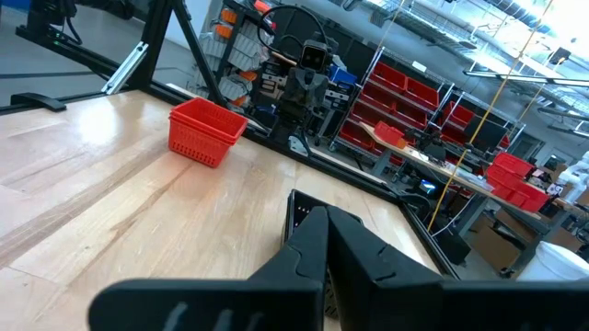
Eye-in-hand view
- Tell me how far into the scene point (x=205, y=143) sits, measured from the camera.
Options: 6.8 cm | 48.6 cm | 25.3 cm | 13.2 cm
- 48.6 cm
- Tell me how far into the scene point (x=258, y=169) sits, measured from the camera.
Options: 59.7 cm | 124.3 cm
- 59.7 cm
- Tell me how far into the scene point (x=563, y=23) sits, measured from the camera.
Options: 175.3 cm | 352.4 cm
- 352.4 cm
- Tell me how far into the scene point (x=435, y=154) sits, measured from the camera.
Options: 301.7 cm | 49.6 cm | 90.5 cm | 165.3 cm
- 301.7 cm
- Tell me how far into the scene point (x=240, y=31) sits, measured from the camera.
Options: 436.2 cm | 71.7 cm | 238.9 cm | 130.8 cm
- 238.9 cm
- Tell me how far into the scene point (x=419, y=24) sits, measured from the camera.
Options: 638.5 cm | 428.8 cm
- 428.8 cm
